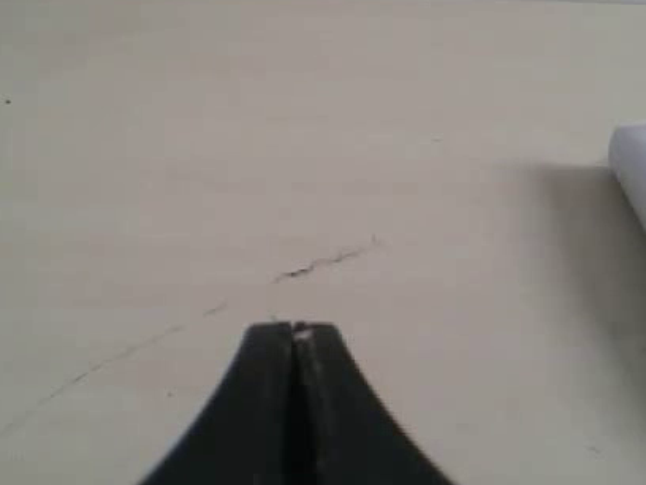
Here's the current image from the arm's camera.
need distance the surface at (602, 378) to the thin dark scratch @ (322, 257)
I need it in cm. 13.9 cm or so.
need distance the surface at (167, 412) to the surface at (190, 287)
I need it in cm. 7.2 cm or so.
need distance the surface at (637, 151) to the surface at (447, 306)
I need it in cm. 14.9 cm or so.
need distance the surface at (387, 171) to the surface at (78, 268)
I need it in cm. 18.4 cm or so.
Compare the depth of the surface at (602, 378) and the surface at (387, 171). Which is farther? The surface at (387, 171), by depth.
